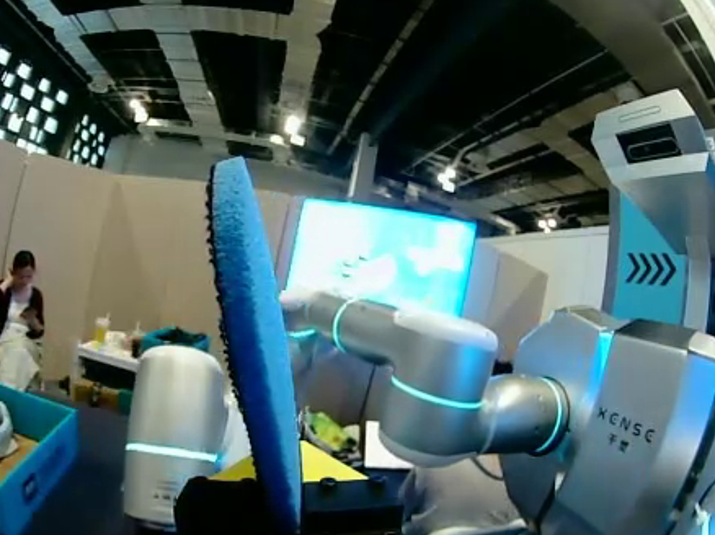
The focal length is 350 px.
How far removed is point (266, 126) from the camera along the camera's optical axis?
650.4 centimetres

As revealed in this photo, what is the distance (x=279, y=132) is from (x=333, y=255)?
5581 millimetres

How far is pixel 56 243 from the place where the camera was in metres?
1.855

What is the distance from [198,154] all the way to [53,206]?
5.469 meters

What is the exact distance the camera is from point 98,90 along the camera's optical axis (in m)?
4.678

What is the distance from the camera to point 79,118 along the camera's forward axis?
4.737 m

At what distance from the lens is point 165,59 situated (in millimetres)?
4183

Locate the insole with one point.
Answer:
(260, 400)

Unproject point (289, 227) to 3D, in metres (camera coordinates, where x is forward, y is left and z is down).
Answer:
(2.353, 0.461, -0.281)

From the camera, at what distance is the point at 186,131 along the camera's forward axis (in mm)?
6262

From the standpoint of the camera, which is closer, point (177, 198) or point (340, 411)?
point (340, 411)

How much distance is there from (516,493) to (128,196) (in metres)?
2.925

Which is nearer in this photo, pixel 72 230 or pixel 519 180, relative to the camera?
pixel 72 230

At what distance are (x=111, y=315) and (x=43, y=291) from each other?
0.622 m

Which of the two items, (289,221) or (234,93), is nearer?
(289,221)

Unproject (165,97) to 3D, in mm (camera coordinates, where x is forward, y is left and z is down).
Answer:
(5446, 3525, -3522)

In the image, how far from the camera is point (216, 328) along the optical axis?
2.254 m

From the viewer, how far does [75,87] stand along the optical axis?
434.2 cm
